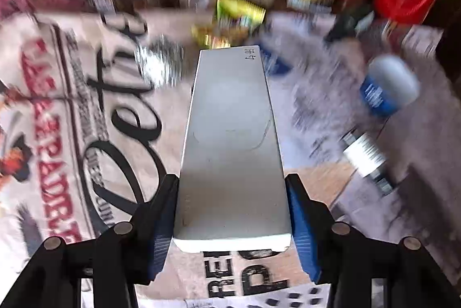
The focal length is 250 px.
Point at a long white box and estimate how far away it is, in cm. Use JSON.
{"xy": [232, 132], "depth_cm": 11.9}
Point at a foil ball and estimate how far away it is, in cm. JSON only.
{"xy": [159, 61], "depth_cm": 22.5}
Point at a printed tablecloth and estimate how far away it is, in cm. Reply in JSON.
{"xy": [69, 108], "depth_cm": 23.2}
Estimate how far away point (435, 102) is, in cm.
28.2
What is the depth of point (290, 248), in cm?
18.9
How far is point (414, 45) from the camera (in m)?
0.328
